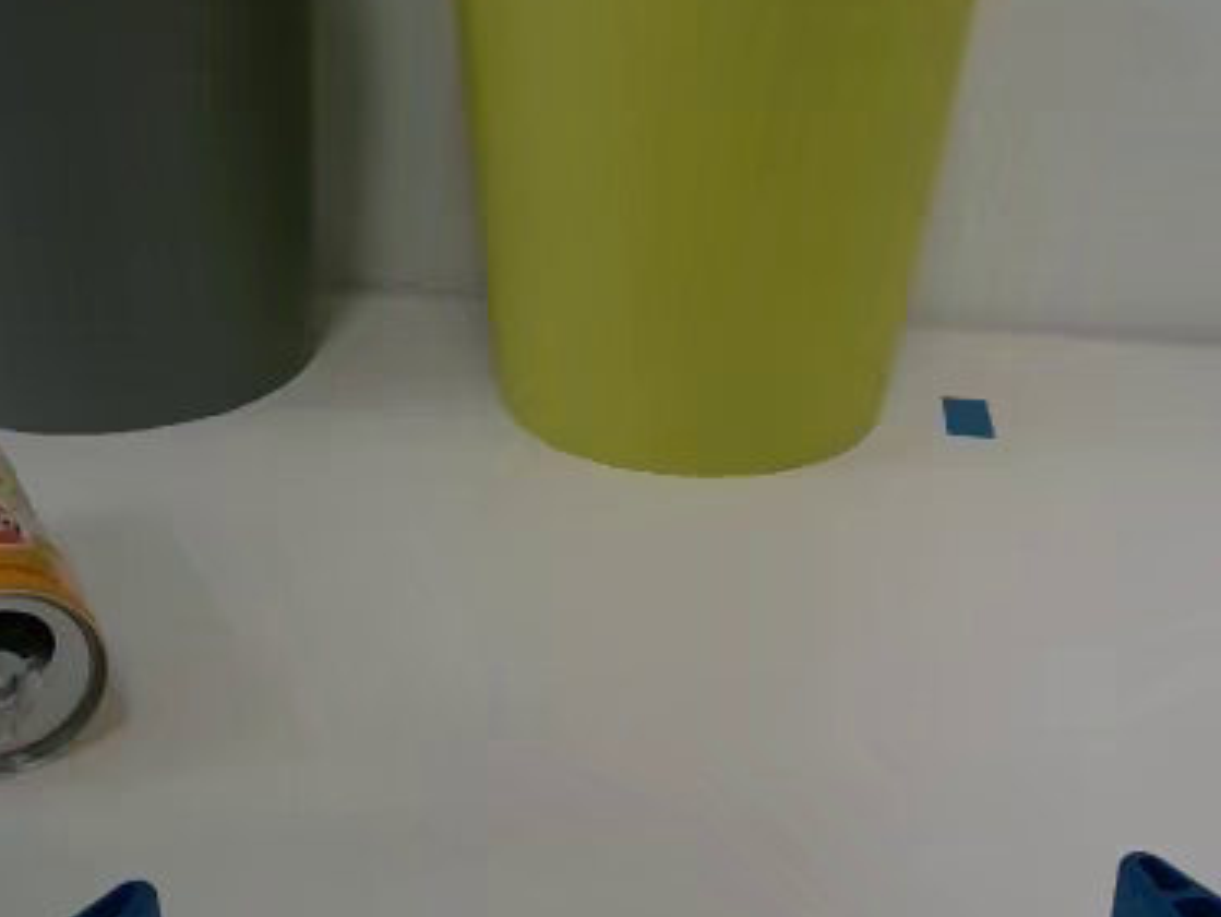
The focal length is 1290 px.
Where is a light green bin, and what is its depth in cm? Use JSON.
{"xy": [718, 109], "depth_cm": 39.5}
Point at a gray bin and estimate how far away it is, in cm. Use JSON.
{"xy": [86, 73], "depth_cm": 41.3}
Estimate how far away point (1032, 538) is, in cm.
44.3
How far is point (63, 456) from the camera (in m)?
0.467
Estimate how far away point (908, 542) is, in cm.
43.7
